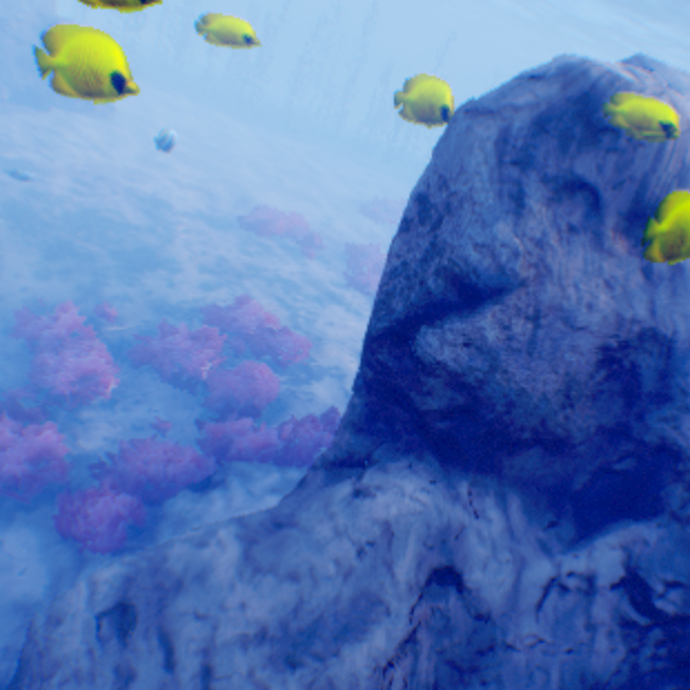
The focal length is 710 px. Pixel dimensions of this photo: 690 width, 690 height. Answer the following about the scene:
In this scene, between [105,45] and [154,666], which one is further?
[154,666]

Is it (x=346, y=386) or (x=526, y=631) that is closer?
(x=526, y=631)

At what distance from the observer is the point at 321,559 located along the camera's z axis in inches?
235

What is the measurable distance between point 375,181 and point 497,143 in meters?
32.9

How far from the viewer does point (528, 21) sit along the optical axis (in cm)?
5552

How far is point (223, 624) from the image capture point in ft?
19.9

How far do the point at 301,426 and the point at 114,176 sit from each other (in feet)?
44.2

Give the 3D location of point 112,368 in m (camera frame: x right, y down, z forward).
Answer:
(-4.06, 0.42, 13.37)

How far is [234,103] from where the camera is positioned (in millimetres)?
45668

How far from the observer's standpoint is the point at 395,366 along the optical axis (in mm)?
6325

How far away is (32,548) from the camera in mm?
9815

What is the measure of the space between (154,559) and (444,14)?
8263 centimetres

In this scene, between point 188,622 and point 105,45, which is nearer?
point 105,45

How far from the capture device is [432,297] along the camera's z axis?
604 cm

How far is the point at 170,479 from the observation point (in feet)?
36.6

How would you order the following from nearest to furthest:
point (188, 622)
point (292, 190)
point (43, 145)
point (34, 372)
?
point (188, 622) < point (34, 372) < point (43, 145) < point (292, 190)

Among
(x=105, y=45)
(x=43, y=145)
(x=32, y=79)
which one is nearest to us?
(x=105, y=45)

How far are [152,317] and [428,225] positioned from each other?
10074 millimetres

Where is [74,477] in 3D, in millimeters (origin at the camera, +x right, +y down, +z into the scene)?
(-3926, 1971, 11152)

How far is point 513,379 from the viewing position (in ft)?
19.3

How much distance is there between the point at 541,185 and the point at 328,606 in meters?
3.93

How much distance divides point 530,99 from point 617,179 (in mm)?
1081

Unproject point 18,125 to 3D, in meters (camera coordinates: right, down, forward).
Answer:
(-9.77, -6.70, 23.26)
